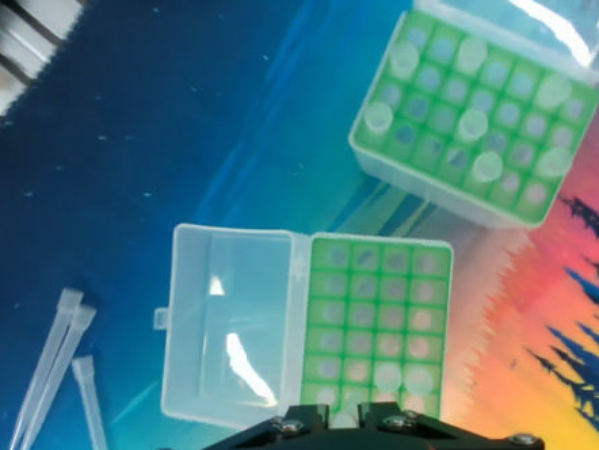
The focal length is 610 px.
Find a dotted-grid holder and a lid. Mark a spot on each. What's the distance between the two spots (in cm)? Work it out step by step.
Dotted-grid holder: at (378, 296), depth ≈ 36.1 cm
Lid: at (237, 289), depth ≈ 49.8 cm
Difference in the image plane ≈ 10.8 cm
Depth difference = 49.8 - 36.1 = 13.7 cm
Total distance = √(difference in the image plane² + depth difference²) = √(10.8² + 13.7²) = 17.4 cm
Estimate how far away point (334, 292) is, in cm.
36.2
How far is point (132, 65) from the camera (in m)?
0.499
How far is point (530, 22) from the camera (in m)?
0.489
